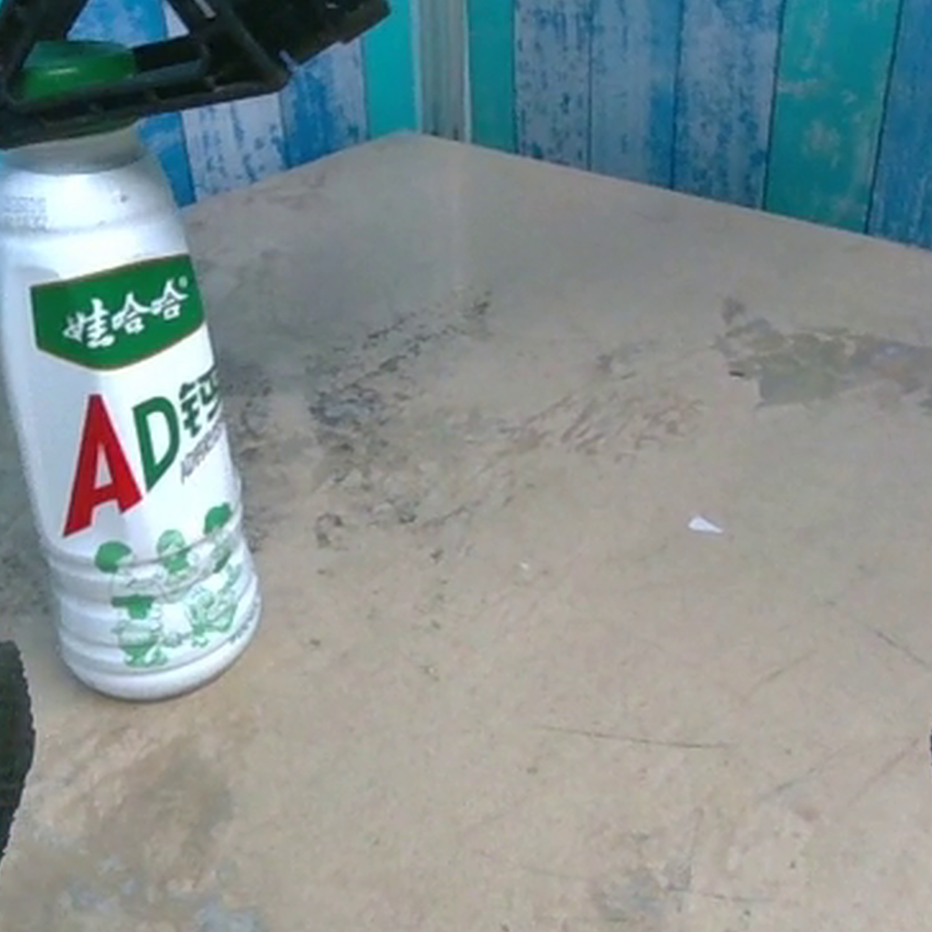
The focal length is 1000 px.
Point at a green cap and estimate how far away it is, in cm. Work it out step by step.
Location: (67, 67)
Edges: (24, 70), (134, 70)
Size in pixels = 134 - 24 = 110 px
Real size ≈ 2.7 cm
Distance from the camera = focal length · real size / size in pixels = 1000 · 2.7 / 110 = 24.5 cm
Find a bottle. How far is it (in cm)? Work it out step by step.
Location: (101, 323)
Edges: (18, 438), (218, 396)
Size in pixels = √((218 - 18)² + (438 - 396)²) = 204 px
Real size ≈ 5.6 cm
Distance from the camera = focal length · real size / size in pixels = 1000 · 5.6 / 204 = 27.5 cm
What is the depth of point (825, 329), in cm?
55.0
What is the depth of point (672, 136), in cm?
80.6
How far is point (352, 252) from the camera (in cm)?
65.5
